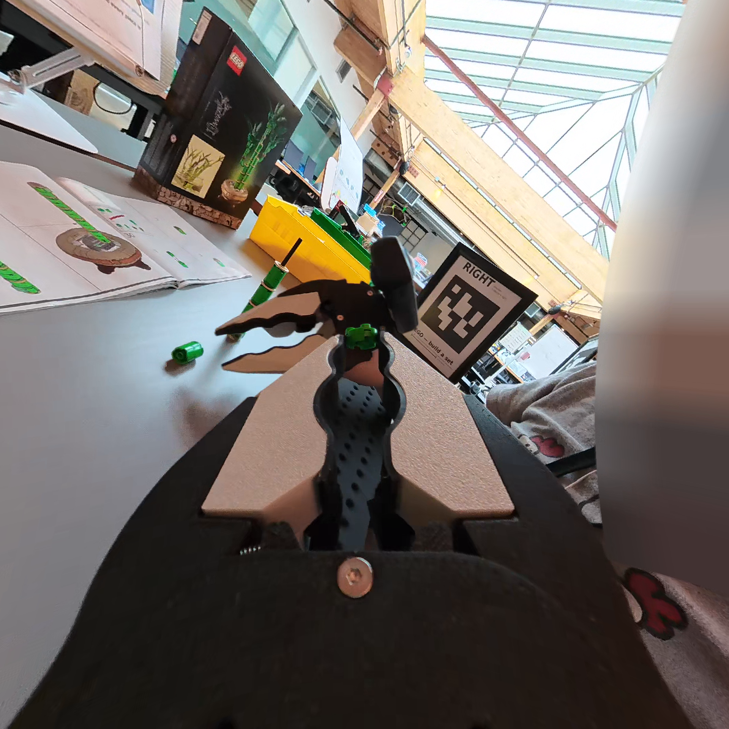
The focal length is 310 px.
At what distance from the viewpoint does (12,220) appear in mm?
260

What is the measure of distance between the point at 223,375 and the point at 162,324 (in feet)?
0.246

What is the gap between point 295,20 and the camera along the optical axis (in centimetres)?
486.8

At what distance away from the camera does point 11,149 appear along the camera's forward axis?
33.7 centimetres

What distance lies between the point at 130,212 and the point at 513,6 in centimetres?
721.4

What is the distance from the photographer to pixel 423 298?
855mm

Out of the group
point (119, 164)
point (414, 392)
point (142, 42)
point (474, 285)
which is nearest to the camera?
point (414, 392)

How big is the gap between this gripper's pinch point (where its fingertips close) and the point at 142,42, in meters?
0.593

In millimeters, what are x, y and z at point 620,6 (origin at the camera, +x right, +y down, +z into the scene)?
(3403, -4755, 4064)

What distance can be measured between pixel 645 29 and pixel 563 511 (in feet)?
23.591

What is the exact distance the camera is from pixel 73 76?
7.237ft

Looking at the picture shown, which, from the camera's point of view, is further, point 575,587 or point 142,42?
point 142,42

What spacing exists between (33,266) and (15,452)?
17.5cm

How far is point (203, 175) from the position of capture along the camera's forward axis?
1.732 ft

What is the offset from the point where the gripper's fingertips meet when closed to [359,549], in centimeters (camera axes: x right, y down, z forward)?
(-0.3, 15.6, 8.1)

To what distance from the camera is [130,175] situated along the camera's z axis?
19.89 inches

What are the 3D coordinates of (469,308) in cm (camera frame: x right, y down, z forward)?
(26.9, -14.5, 78.5)

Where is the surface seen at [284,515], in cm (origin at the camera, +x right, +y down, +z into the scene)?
(-1.7, 3.3, 6.6)

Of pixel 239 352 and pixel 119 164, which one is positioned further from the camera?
pixel 119 164

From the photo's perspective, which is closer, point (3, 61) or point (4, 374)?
point (4, 374)

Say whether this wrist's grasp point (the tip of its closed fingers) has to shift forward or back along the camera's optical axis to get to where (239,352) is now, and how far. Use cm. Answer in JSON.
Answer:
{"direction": "forward", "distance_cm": 19.5}

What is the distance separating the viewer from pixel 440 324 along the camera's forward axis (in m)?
0.827

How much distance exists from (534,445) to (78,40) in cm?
71.3

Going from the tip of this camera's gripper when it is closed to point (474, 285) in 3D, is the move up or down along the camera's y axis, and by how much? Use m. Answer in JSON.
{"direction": "up", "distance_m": 0.187}

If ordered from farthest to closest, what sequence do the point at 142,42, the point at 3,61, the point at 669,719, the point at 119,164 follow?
the point at 3,61, the point at 119,164, the point at 142,42, the point at 669,719

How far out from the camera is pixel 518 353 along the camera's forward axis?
392.1 centimetres

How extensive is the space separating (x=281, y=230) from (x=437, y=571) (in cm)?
72.8
